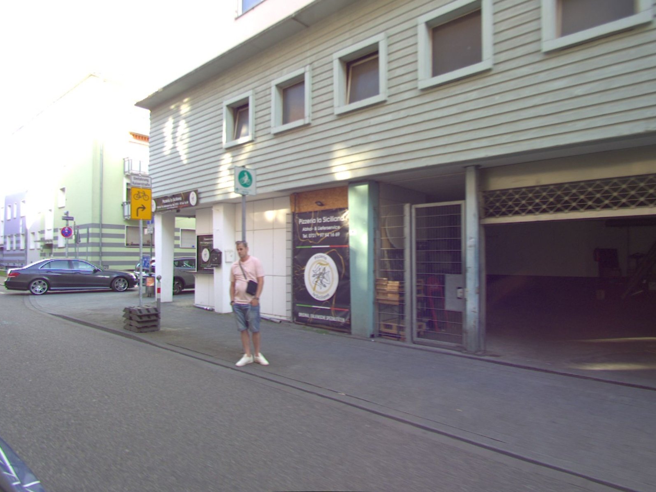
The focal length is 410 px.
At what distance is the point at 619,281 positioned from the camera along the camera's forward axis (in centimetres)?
1443

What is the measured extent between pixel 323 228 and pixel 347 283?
1.33 metres

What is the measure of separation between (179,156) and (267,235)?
4.09 m

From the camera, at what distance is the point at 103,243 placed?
25.2 m

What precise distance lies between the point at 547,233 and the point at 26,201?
3780 centimetres

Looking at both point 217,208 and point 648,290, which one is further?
point 648,290

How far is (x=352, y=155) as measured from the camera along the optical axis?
309 inches

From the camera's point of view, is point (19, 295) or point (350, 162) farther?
point (19, 295)

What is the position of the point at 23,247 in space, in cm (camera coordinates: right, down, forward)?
(-2619, 16, 3491)

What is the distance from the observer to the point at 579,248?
14896 mm

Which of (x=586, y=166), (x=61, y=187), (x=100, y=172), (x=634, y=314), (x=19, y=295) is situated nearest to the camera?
(x=586, y=166)

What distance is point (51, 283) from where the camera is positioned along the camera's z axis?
1616 centimetres

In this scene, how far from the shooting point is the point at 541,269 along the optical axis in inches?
615

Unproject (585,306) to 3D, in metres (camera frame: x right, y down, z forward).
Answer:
(7.68, 1.75, 12.30)

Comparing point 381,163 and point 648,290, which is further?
point 648,290

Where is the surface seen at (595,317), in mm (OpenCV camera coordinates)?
(6624, 1727, 10242)

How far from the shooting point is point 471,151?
629cm

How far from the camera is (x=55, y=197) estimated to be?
29026 millimetres

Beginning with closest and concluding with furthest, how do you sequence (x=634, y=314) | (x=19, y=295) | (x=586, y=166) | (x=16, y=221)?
(x=586, y=166), (x=634, y=314), (x=19, y=295), (x=16, y=221)

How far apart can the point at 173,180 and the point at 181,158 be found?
770 millimetres

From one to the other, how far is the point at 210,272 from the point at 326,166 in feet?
18.5

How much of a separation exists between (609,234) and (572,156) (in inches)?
432

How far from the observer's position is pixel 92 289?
1692 cm
